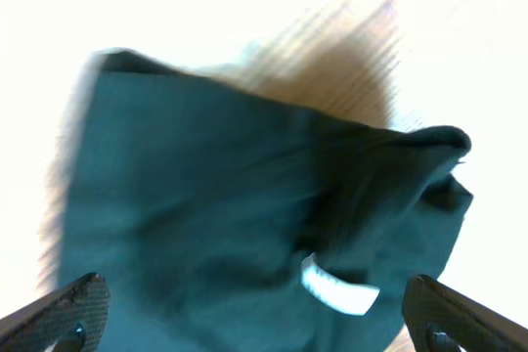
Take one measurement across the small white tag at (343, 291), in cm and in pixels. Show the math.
Physical span ≈ 3.6 cm
Edge pixels: (301, 269), (371, 306)
Span in pixels = √((371 − 301)² + (306 − 269)²) = 79 px
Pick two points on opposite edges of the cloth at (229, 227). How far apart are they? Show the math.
Physical span ≈ 21.3 cm
Edge pixels: (69, 190), (437, 276)
Span in pixels = √((437 − 69)² + (276 − 190)²) = 378 px
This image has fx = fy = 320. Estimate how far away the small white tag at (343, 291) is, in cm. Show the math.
Depth = focal length × physical span ÷ span in pixels = 320 × 3.6 ÷ 79 = 14.6 cm
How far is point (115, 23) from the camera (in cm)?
15.7
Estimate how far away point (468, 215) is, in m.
0.20
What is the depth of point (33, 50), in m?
0.16
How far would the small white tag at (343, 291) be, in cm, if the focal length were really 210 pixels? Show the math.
Depth = focal length × physical span ÷ span in pixels = 210 × 3.6 ÷ 79 = 9.6 cm
